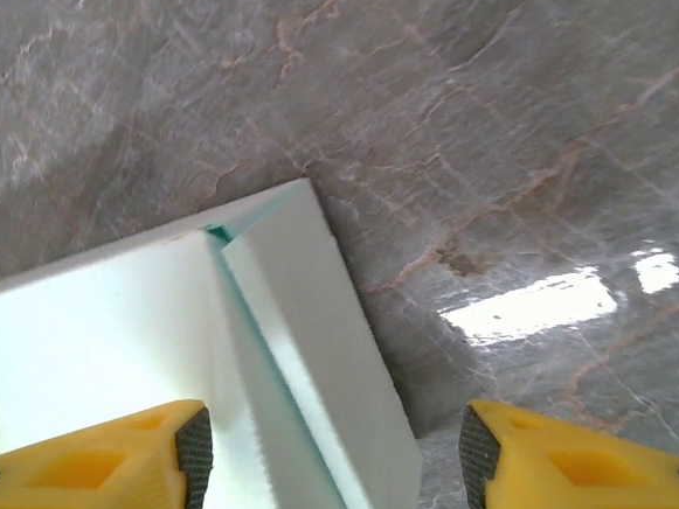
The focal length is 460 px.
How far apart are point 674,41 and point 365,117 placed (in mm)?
66

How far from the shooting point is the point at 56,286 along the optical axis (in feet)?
0.381

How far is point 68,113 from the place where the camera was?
0.146 m

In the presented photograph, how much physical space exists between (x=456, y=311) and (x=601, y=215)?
4.5 cm

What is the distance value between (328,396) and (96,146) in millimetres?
111

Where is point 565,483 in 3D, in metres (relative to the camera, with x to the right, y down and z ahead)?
(0.030, 0.030, 0.061)

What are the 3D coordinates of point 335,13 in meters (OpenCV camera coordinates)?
(-0.001, -0.058, 0.109)

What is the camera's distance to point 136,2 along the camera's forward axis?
12.3 centimetres

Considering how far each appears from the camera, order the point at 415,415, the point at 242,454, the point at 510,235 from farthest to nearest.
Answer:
the point at 415,415
the point at 510,235
the point at 242,454

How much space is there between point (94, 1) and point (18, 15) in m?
0.030

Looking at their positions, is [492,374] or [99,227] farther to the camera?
[99,227]

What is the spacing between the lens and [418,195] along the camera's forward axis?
12.1 cm

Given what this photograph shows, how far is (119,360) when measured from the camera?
10.9 cm

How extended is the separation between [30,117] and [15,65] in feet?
0.053

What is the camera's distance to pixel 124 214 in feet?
0.512

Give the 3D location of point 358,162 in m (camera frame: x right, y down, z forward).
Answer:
(0.005, -0.025, 0.123)

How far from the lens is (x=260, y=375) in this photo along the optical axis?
0.320 feet

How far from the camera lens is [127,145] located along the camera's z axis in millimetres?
144

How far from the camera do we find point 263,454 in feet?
0.310

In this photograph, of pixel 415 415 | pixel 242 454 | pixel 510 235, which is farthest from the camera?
pixel 415 415

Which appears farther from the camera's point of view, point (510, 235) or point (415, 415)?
point (415, 415)

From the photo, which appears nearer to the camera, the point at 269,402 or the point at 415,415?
the point at 269,402

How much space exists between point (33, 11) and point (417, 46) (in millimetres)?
116
